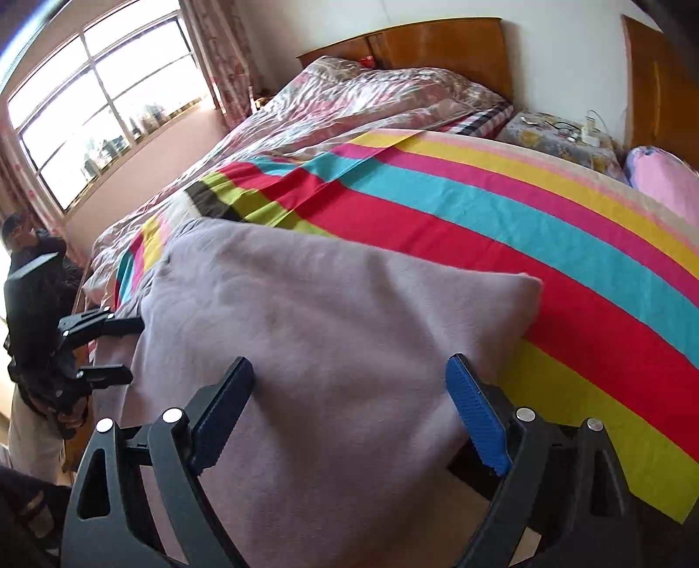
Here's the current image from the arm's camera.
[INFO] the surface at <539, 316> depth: 14.6cm.
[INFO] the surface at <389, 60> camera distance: 116.2cm.
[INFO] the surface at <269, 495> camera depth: 8.5cm.
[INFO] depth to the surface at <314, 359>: 12.2cm.
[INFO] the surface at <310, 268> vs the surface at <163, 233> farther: The surface at <163, 233>.
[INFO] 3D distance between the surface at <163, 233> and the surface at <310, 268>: 38.7cm.
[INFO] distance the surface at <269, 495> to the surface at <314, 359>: 6.7cm.
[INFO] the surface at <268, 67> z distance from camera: 176.3cm.
